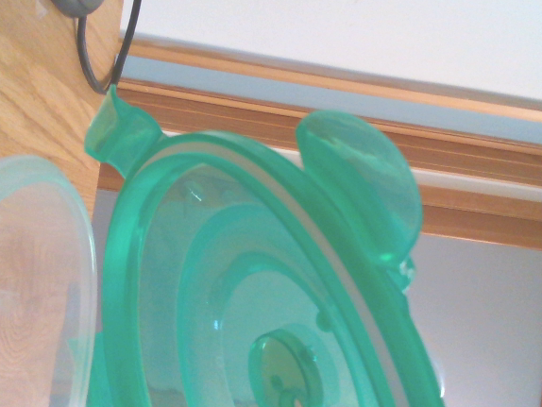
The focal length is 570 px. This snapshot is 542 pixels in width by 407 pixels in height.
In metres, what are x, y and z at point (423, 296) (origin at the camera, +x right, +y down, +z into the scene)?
(0.566, 0.348, 2.129)

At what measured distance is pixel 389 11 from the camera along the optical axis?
34.78 inches

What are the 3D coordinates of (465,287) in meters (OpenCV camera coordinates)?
(0.723, 0.314, 2.139)

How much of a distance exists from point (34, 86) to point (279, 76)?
0.659 m

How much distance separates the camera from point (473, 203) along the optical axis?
7.008ft

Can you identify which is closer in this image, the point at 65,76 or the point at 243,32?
the point at 65,76

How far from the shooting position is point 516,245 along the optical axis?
2.151 metres

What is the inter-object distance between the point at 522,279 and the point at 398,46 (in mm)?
1523

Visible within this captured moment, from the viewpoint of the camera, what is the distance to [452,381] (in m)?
2.122

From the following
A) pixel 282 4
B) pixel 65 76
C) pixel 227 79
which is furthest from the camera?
pixel 227 79

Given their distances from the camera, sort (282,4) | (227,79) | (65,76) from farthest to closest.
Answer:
(227,79) → (282,4) → (65,76)

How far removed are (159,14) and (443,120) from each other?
1153 millimetres

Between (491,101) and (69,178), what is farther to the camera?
(491,101)

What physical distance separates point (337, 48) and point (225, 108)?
94.7 centimetres

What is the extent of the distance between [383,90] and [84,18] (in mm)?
657

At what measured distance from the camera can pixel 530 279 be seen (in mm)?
2152

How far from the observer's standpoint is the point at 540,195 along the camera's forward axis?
206.5cm

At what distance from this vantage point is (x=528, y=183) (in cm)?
196.1

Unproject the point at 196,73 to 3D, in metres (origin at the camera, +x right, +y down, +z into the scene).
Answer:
(-0.215, -0.379, 1.672)

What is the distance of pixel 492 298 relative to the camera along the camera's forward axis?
2143mm

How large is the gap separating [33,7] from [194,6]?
56.8 centimetres

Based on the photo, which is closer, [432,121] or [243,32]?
[243,32]

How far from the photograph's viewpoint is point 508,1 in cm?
86.4
